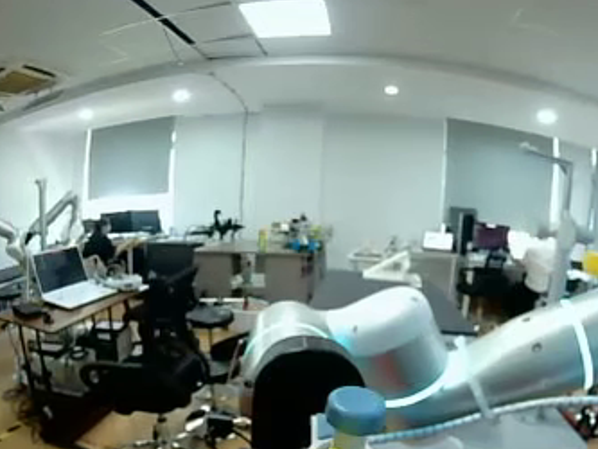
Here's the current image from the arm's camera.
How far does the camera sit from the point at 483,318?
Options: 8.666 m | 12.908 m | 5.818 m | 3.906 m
3.906 m
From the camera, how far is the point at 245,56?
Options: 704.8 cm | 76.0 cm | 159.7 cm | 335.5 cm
335.5 cm
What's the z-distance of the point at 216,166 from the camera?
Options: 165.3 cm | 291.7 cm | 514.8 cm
514.8 cm
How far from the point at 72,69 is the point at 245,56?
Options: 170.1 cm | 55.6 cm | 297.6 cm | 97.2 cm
170.1 cm
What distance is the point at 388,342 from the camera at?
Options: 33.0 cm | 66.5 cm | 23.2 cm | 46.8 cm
33.0 cm
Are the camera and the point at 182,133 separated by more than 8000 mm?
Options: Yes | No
No
